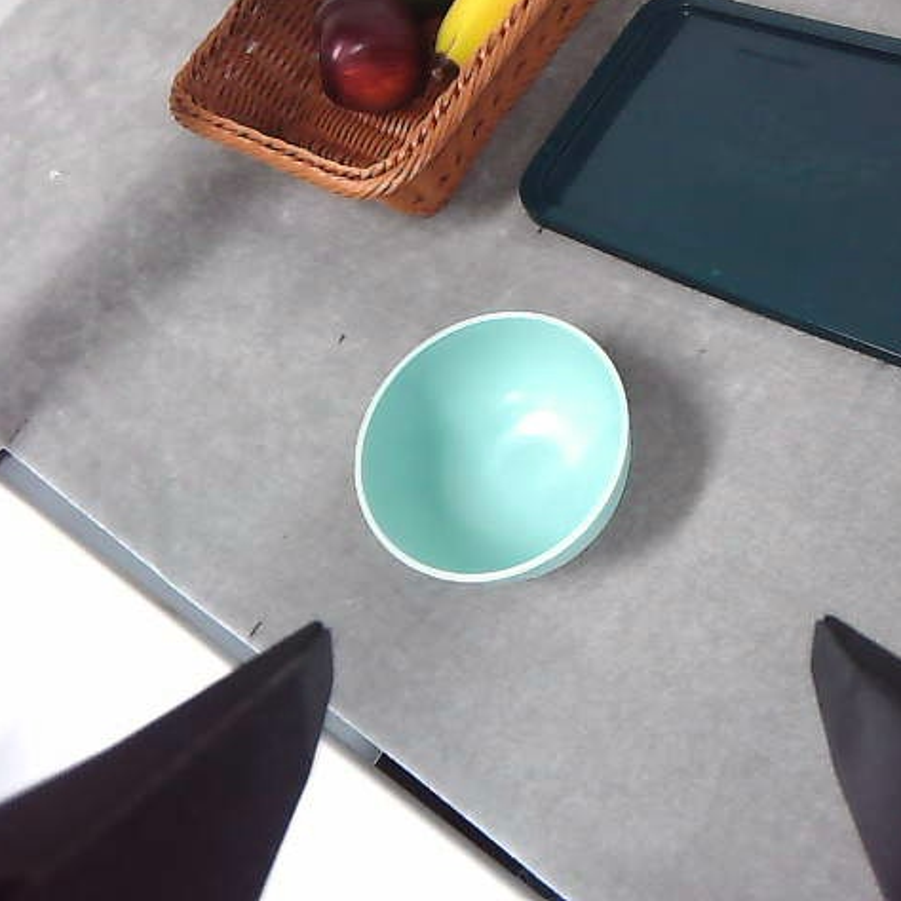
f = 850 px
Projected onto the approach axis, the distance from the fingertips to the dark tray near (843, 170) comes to 32.7 cm.
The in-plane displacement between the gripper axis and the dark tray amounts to 12.9 cm right and 4.5 cm up.
